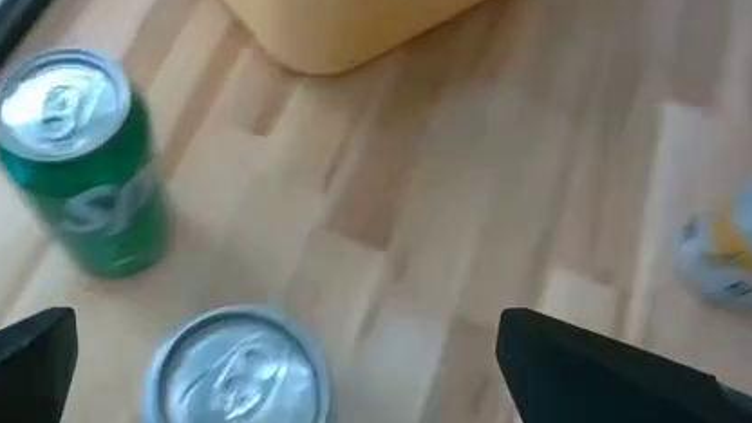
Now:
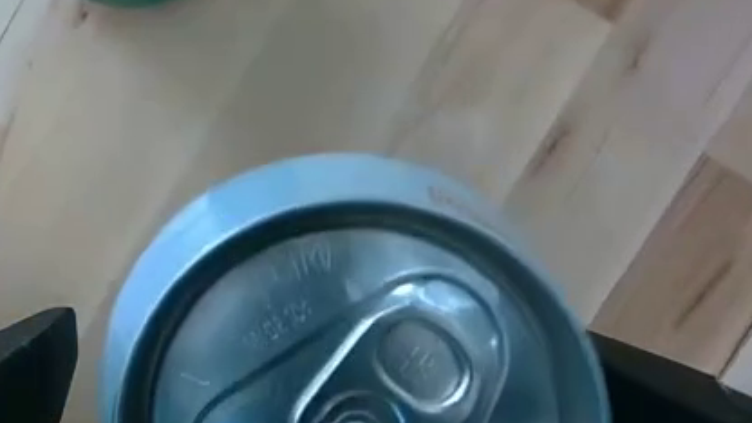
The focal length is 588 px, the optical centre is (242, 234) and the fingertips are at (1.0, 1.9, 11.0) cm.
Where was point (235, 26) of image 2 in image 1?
[179, 281]
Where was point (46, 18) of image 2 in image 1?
[72, 288]
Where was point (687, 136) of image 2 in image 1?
[441, 308]
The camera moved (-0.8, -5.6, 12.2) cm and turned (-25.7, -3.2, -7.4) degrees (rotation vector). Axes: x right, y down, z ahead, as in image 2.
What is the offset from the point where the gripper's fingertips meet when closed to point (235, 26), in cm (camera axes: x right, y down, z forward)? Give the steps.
Match in image 1: (179, 281)
Lens distortion: small
With the camera's turn undone = (179, 281) rotated by (25.7, 3.2, 7.4) degrees = (221, 1)
Disparity in y = 1 - 26 = -25 px
Pixels from centre = 1 - 234 = -233 px
Depth = (focal length * move down - pixels from centre * move ahead) / disparity = (588 * (-5.6) - (-233) * 12.2) / (-25) = (-3292.8 - (-2842.6)) / (-25) = -450.2 / (-25) = 18.0 cm
Right of the camera = (x - centre x) * depth / focal length = (235 - 242) * 18.0 / 588 = -0.2 cm
Down from the camera = (y - centre y) * depth / focal length = (26 - 234) * 18.0 / 588 = -6.4 cm
From the fingertips = (right, down, depth) - fingertips = (-0.2, -6.4, 18.0) - (1.0, 1.9, 11.0) = (-1.2, -8.3, 7.0) cm
Would the fingertips close on that exact spot? no
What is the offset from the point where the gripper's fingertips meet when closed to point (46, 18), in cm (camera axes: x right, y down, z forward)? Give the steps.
Match in image 1: (72, 288)
Lens distortion: small
With the camera's turn undone = (72, 288) rotated by (25.7, 3.2, 7.4) degrees = (109, -6)
Disparity in x = 109 - 46 = 63 px
Pixels from centre = 109 - 242 = -133 px
Depth = (focal length * move right - pixels from centre * move ahead) / disparity = (588 * (-0.8) - (-133) * 12.2) / 63 = (-470.4 - (-1622.6)) / 63 = 1152.2 / 63 = 18.3 cm
Right of the camera = (x - centre x) * depth / focal length = (46 - 242) * 18.3 / 588 = -6.1 cm
Down from the camera = (y - centre y) * depth / focal length = (18 - 234) * 18.3 / 588 = -6.7 cm
From the fingertips = (right, down, depth) - fingertips = (-6.1, -6.7, 18.3) - (1.0, 1.9, 11.0) = (-7.1, -8.6, 7.3) cm
Would the fingertips close on that exact spot? no
